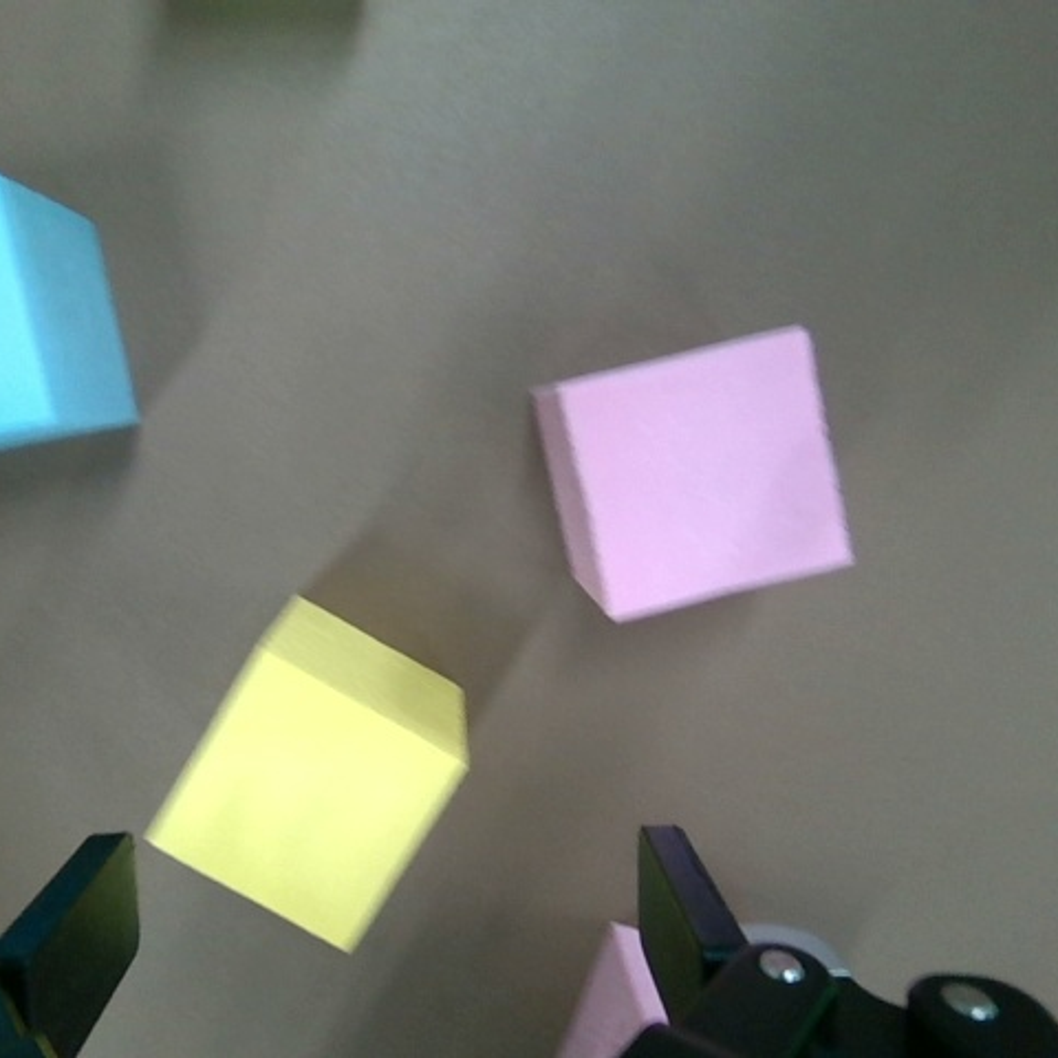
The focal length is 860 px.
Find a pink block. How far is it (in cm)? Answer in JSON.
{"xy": [691, 461], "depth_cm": 20.8}
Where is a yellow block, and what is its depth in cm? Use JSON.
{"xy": [329, 761], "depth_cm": 21.2}
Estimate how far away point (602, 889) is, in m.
0.285
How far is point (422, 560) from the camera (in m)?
0.270
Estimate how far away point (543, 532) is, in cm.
26.8
